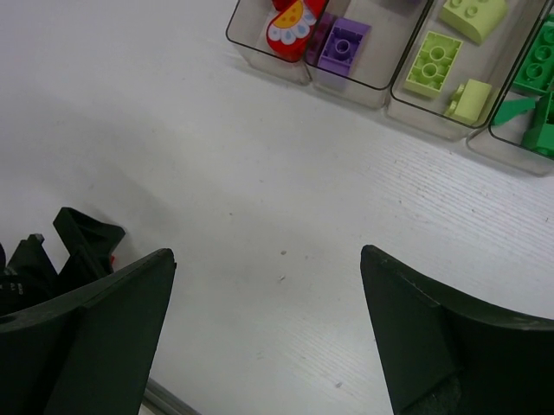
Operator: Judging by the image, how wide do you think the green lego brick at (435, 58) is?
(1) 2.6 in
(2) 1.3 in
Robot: (2)
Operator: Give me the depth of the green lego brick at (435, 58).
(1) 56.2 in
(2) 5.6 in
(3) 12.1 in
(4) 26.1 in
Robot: (3)
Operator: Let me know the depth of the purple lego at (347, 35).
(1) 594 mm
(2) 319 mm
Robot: (2)
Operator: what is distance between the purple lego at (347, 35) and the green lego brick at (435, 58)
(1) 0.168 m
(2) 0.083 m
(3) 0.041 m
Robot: (2)
